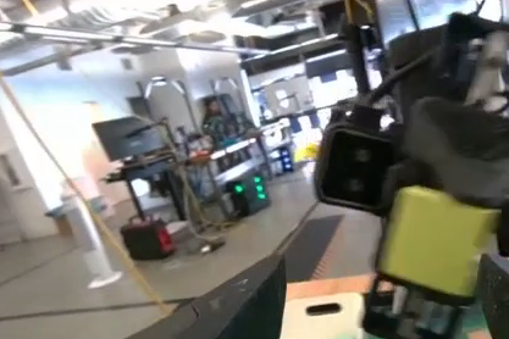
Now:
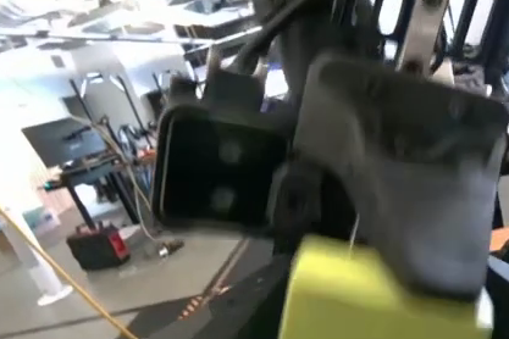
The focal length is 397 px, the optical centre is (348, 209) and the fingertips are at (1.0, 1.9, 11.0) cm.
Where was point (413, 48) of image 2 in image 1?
[480, 91]
